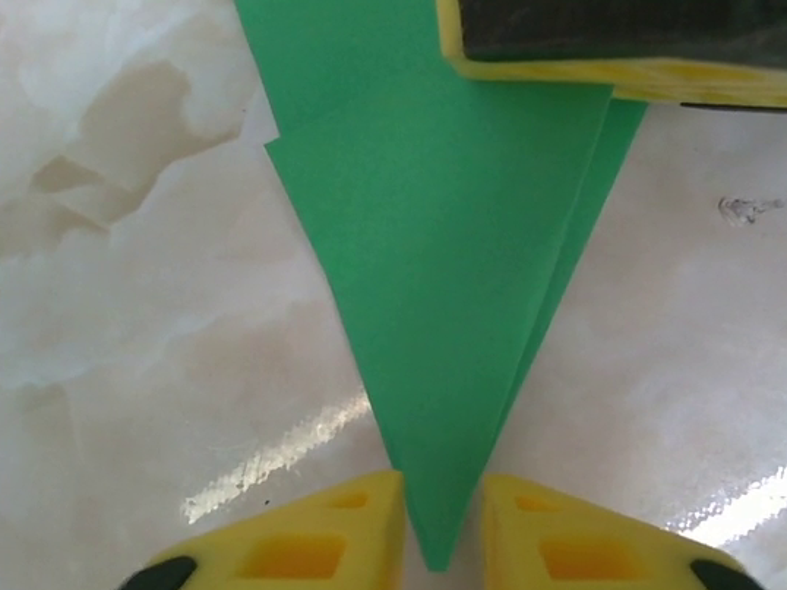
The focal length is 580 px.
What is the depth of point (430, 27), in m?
0.118
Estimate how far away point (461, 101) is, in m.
0.113
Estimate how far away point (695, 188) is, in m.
0.115
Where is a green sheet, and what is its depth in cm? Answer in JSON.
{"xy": [446, 195], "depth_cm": 11.2}
